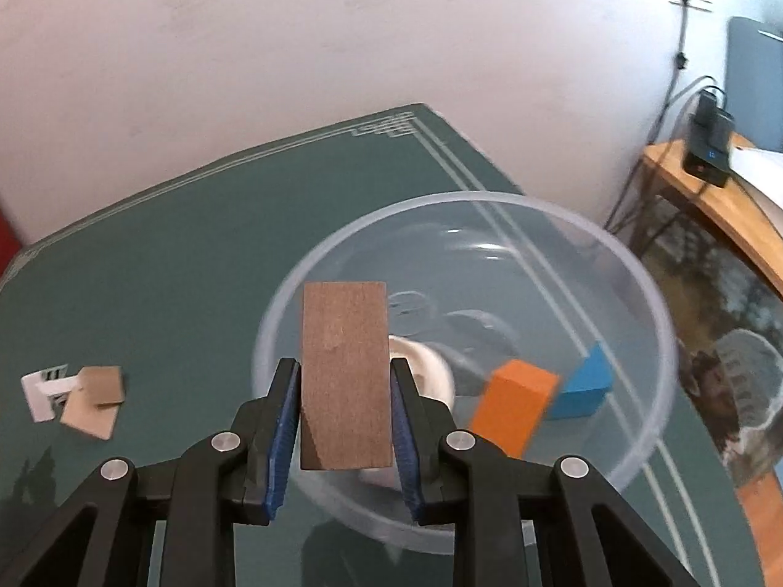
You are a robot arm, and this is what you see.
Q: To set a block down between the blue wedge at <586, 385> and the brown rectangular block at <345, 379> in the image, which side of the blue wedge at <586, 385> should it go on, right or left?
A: left
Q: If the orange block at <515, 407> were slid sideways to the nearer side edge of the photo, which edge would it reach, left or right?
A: right
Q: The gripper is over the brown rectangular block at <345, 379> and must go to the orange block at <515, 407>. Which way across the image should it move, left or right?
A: right
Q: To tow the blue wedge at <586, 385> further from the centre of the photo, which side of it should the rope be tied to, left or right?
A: right
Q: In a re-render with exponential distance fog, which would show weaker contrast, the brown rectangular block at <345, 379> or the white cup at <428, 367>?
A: the white cup
